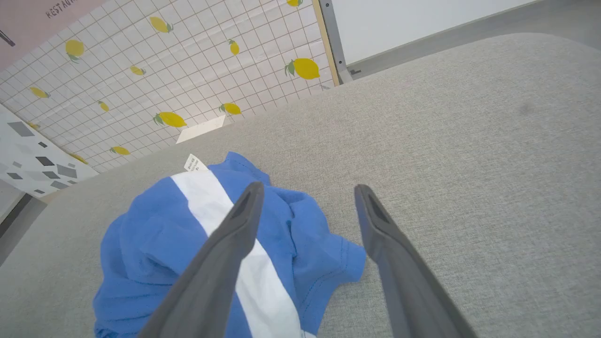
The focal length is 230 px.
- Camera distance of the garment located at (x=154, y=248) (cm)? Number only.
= 16.4
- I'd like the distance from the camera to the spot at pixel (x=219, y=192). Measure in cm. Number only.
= 20.3
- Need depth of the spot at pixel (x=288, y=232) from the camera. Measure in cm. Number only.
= 17.4
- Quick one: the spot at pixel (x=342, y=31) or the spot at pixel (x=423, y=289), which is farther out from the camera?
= spot at pixel (x=342, y=31)
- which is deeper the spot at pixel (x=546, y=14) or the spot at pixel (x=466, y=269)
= spot at pixel (x=546, y=14)
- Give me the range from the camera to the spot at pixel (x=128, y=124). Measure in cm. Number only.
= 95.2
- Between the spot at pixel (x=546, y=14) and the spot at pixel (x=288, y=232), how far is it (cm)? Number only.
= 138.0
